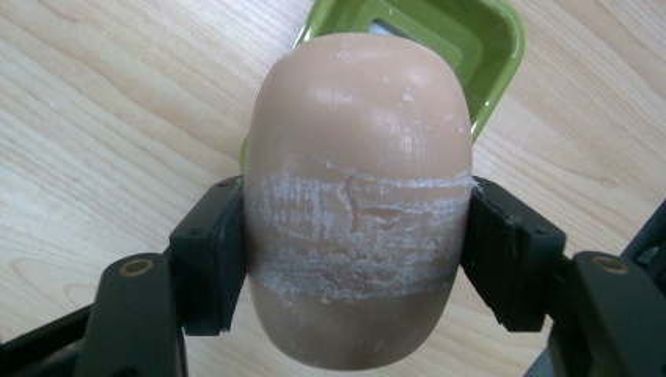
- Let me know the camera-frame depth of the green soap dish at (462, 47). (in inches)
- Approximately 6.7 in
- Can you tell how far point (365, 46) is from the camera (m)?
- Approximately 0.070 m
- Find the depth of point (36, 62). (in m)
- Approximately 0.168 m
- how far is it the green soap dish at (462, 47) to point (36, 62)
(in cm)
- Approximately 21.2 cm
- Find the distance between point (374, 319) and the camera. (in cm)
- Approximately 7.8 cm
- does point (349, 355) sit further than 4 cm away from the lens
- Yep
